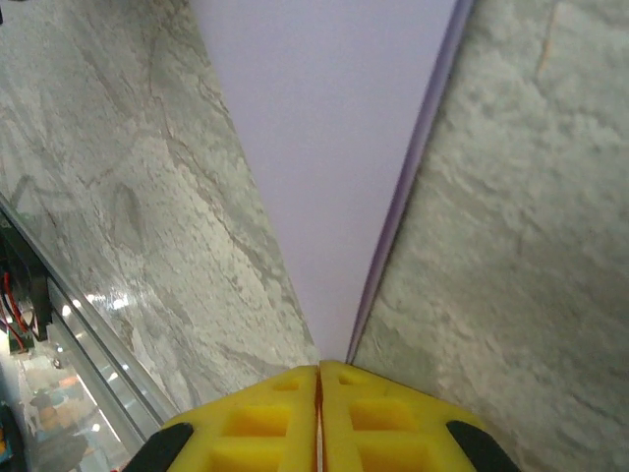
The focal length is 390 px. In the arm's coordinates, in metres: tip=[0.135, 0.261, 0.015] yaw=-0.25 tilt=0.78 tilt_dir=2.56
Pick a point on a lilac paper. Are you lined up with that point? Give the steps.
Lilac paper: pixel (326, 79)
Spot straight below the gripper: (326, 377)
Gap right in the image ≈ 0.003 m
Gap up in the image ≈ 0.069 m
Image right, in the arm's axes = (cos(yaw), sin(yaw)) = (cos(-0.25), sin(-0.25)) = (0.969, -0.247)
Image up, in the arm's axes = (-sin(yaw), cos(yaw)) = (0.247, 0.969)
Move = gap right × image right + gap up × image up = 0.003 × (0.969, -0.247) + 0.069 × (0.247, 0.969) = (0.020, 0.066) m
Goal = tip + move = (0.135, 0.261) + (0.020, 0.066) = (0.155, 0.327) m
Distance to move = √(0.020² + 0.066²) = 0.069 m
Lined up (within 0.02 m)? 0.069 ≥ 0.02, so no
